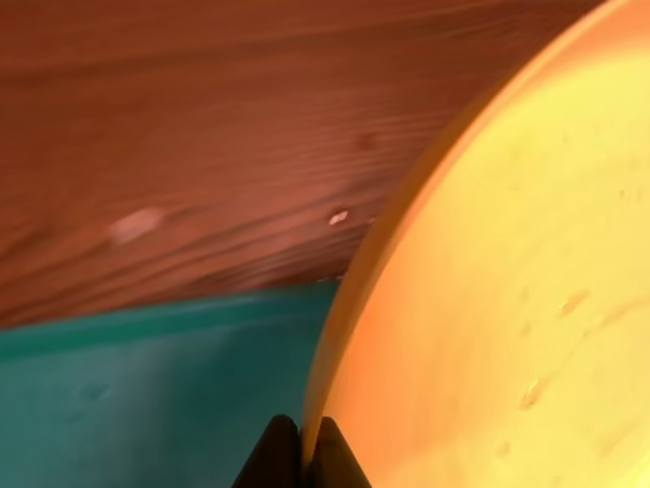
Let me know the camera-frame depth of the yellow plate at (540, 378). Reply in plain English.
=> The camera sees the yellow plate at a depth of 11.8cm.
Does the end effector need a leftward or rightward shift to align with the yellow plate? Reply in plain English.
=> To line up with the yellow plate, the gripper must shift right.
